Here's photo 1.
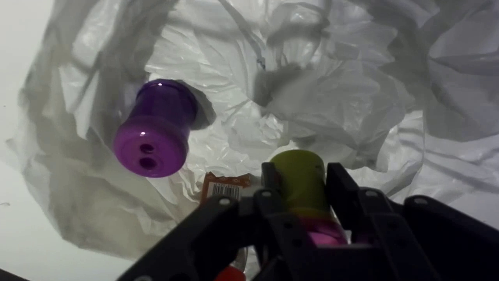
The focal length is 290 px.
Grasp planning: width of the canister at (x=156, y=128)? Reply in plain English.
The canister at (x=156, y=128) has a width of 3.8 centimeters.
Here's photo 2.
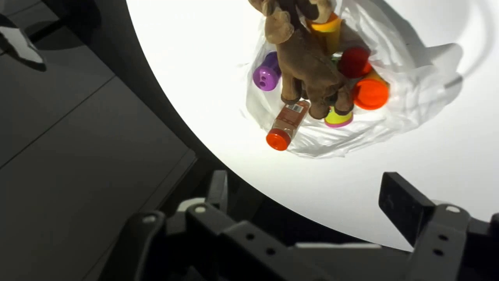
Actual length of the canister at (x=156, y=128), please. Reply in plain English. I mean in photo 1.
A ruler laid along the canister at (x=156, y=128) would read about 6.8 centimeters.
